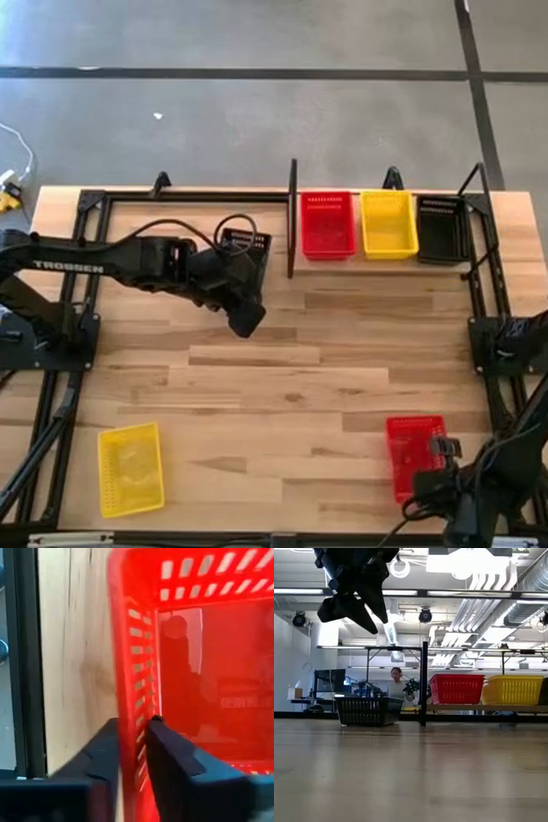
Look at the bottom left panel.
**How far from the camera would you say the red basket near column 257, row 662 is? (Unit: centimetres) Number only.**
13.5

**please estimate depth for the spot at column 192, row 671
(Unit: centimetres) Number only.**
13.6

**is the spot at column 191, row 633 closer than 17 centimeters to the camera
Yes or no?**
yes

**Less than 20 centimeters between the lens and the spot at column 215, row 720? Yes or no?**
yes

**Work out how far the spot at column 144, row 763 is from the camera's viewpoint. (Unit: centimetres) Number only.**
9.6

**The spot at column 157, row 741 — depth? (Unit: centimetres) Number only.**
8.5

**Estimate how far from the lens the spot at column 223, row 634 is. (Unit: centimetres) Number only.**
13.4

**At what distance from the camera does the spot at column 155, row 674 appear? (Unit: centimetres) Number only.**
13.1

